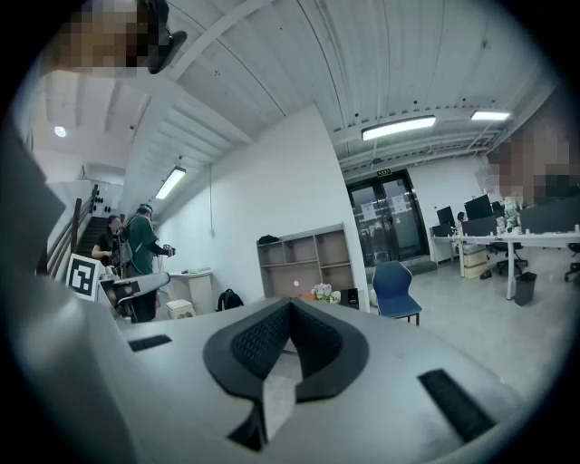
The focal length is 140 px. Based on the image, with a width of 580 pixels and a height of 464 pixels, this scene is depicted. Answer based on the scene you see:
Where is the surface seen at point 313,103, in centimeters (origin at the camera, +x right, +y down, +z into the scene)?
(28.4, -160.8, 139.2)

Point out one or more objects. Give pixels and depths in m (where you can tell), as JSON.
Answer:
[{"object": "standing person", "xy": [140, 244]}, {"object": "blue chair", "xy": [397, 288], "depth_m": 1.249}]

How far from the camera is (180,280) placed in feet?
5.28

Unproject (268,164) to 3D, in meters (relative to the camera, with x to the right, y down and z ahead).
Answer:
(-0.277, -0.788, 1.589)

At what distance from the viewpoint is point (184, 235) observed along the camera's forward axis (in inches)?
98.55

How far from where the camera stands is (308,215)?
1317 mm

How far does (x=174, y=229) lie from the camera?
110.72 inches

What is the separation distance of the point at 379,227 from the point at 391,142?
215.6 centimetres

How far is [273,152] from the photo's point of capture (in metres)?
1.58

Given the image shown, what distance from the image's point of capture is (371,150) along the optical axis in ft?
7.54

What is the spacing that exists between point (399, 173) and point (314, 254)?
153.39 inches

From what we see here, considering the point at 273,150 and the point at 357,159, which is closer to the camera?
the point at 273,150

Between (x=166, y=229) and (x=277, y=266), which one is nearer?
(x=277, y=266)

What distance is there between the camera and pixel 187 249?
241.1 cm

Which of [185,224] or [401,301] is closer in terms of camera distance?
[401,301]

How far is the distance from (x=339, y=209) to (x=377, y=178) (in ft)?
10.96

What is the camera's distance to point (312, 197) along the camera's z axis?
4.307 ft

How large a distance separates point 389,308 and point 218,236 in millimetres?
2339
